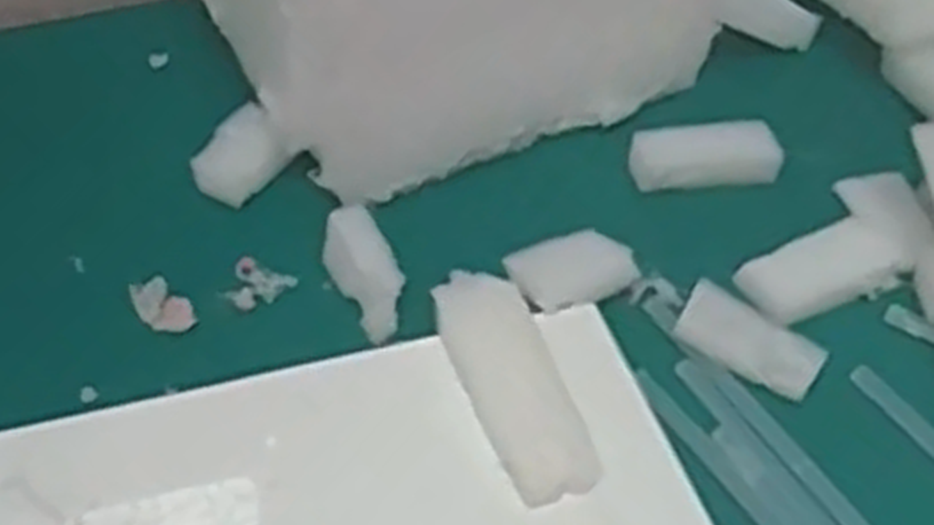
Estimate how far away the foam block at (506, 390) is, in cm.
50.3
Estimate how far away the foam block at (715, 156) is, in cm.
58.8
